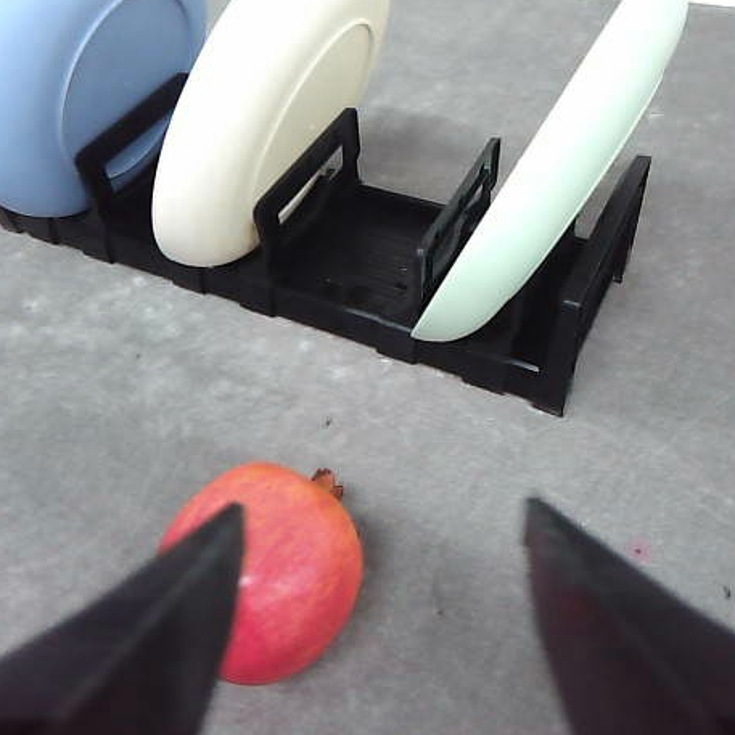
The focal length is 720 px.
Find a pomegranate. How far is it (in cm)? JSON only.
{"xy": [301, 570], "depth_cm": 25.5}
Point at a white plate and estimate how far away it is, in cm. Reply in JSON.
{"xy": [605, 98], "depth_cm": 24.4}
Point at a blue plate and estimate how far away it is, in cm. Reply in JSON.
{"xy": [69, 45], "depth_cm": 37.1}
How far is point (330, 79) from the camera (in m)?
0.366
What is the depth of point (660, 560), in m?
0.311
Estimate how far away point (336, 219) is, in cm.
46.7
